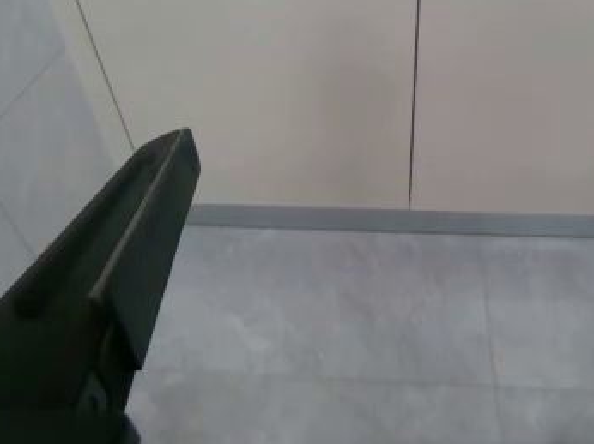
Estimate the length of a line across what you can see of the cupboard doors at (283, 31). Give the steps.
True size ≈ 40.2 cm
Edge pixels: (91, 31), (414, 31)
Size in the image = 414 - 91 = 323 px
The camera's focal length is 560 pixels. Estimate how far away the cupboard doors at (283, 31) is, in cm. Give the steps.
Depth = focal length × true size / size in the image = 560 × 40.2 / 323 = 69.7 cm
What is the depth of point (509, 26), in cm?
67.1
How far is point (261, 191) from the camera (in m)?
0.887
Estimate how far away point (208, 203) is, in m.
0.904
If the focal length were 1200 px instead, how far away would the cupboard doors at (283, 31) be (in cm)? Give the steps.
Depth = focal length × true size / size in the image = 1200 × 40.2 / 323 = 149.3 cm
